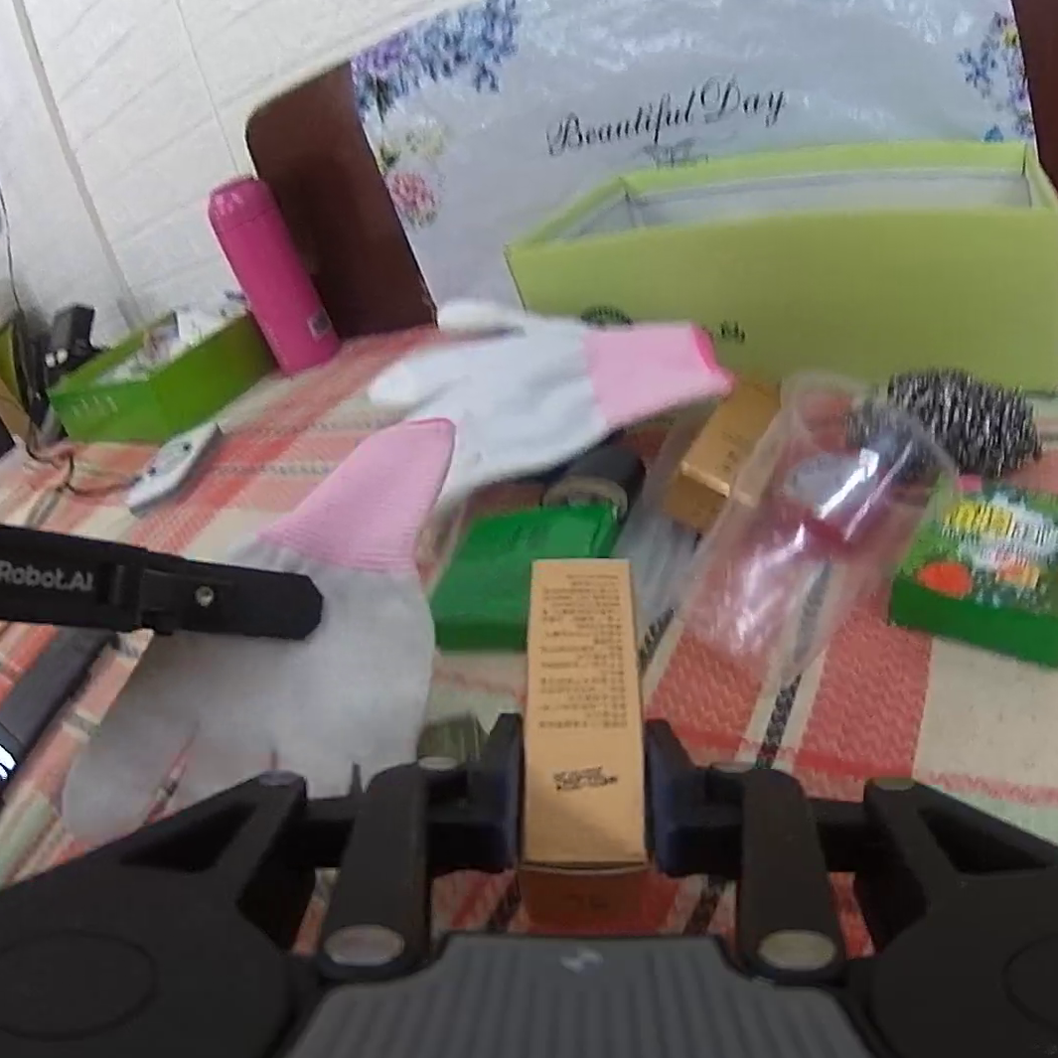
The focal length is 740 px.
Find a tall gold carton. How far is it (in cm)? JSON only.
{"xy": [583, 696], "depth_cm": 13.1}
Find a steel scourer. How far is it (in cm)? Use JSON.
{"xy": [951, 418], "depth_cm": 24.6}
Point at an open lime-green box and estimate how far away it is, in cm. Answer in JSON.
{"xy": [787, 279], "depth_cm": 31.2}
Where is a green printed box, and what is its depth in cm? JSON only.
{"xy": [990, 572], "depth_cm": 20.2}
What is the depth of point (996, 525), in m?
0.217
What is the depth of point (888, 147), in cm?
37.2
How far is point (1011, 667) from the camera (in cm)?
19.6
